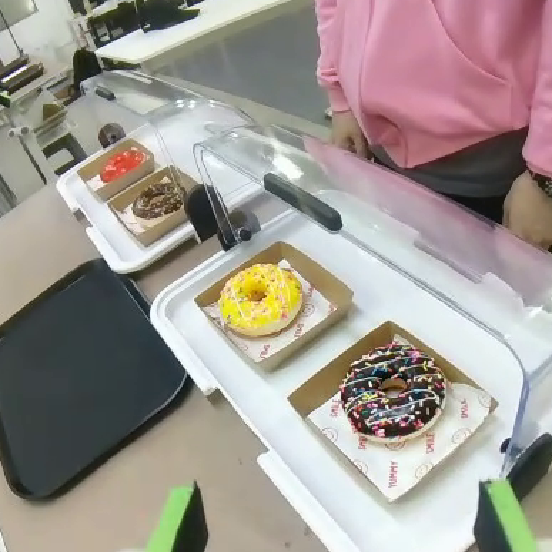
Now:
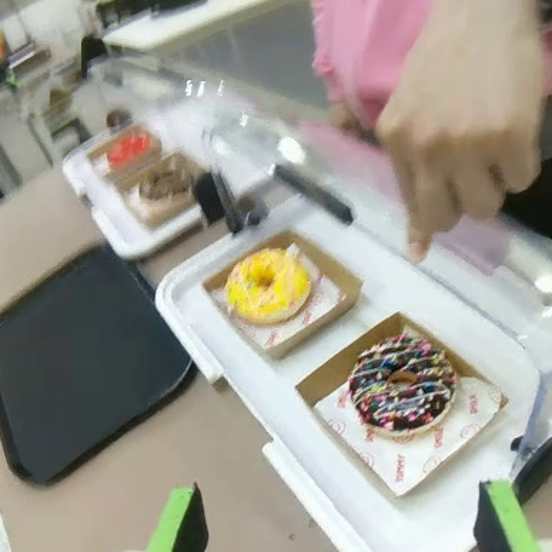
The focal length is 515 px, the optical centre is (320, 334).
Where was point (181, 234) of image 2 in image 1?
[175, 250]
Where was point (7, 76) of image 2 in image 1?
[0, 90]
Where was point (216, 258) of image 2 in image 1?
[209, 273]
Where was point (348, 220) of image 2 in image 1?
[338, 231]
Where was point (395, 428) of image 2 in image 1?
[387, 435]
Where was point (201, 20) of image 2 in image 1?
[193, 32]
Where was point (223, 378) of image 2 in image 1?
[217, 391]
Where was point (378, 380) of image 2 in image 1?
[369, 388]
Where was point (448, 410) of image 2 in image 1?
[439, 415]
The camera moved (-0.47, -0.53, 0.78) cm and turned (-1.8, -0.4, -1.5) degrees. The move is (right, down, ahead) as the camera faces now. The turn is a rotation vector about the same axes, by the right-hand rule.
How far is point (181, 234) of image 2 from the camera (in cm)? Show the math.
Same point in image 1: (175, 250)
Lens distortion: small
Corrected for the turn = (175, 250) rotated by (1.8, 0.4, 1.5) degrees = (181, 230)
Shift in y = 230 − 234 = -4 px, too small to triangulate
Depth by eye ≈ 70.0 cm
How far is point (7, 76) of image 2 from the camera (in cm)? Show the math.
Same point in image 1: (0, 90)
Lens distortion: too large to triangulate
Depth by eye ≈ 189.6 cm
